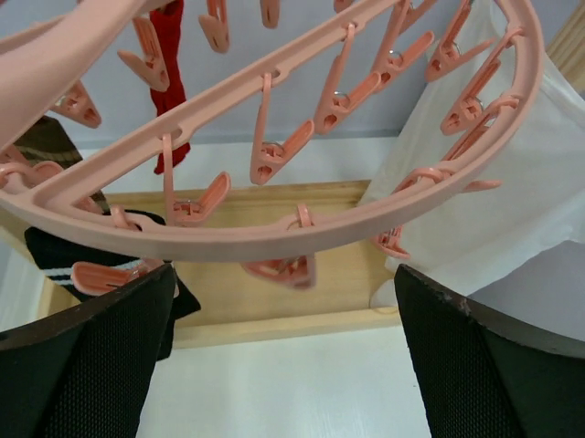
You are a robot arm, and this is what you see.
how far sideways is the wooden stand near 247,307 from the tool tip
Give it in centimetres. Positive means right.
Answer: -6.3
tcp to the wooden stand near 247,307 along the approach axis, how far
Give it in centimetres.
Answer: 16.5
